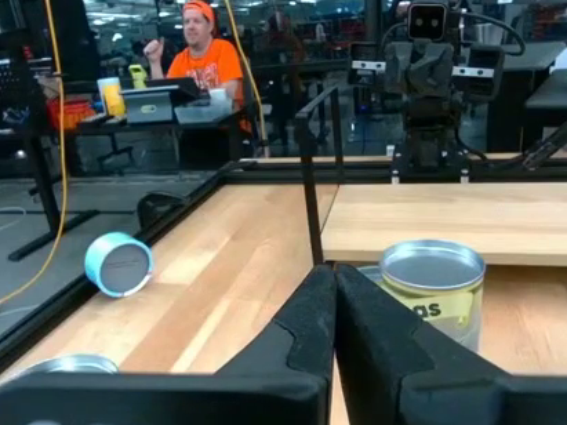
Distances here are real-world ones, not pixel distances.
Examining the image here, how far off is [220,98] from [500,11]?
1454mm

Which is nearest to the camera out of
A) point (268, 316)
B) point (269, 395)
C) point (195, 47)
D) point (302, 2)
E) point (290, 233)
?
point (269, 395)

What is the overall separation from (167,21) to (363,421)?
144.50 inches

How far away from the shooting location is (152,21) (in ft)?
10.934

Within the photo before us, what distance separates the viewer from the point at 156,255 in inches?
22.53

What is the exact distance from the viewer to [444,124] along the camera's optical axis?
27.18 inches

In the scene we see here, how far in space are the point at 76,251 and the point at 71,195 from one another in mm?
1184

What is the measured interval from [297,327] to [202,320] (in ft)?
1.226

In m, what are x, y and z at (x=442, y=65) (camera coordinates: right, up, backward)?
(0.184, 0.171, -0.511)

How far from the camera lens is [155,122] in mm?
2110

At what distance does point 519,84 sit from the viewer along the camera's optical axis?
994mm

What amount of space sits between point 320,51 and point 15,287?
254.4 cm

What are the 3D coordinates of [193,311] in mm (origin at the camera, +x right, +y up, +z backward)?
(-89, -97, -444)

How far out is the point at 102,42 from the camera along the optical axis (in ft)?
11.203

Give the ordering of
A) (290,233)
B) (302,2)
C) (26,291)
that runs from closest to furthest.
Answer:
(290,233) → (26,291) → (302,2)

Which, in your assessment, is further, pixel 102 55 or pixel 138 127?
pixel 102 55

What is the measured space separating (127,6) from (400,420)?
3812 mm

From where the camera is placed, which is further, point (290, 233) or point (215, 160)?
point (215, 160)

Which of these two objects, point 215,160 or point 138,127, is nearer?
point 138,127

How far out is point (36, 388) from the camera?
0.117ft

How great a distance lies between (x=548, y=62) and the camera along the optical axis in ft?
3.397

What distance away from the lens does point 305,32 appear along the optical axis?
10.915 ft

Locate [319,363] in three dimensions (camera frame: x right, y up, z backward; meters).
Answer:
(0.005, -0.021, -0.061)
